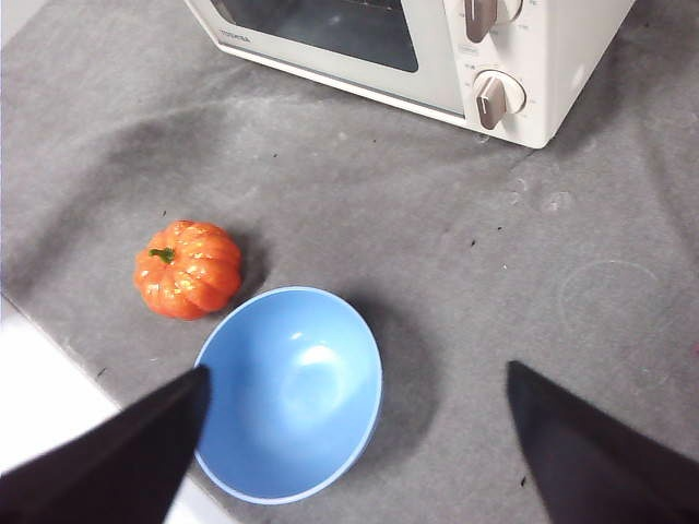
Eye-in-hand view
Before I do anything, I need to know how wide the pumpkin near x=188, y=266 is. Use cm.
8.5

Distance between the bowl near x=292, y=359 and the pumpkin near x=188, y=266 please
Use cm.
11.0

